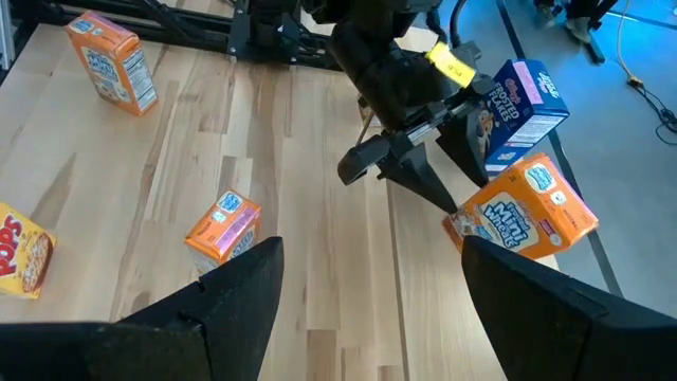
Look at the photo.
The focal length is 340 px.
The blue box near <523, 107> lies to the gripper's right.
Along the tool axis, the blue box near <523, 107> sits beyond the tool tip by 24.3 cm.
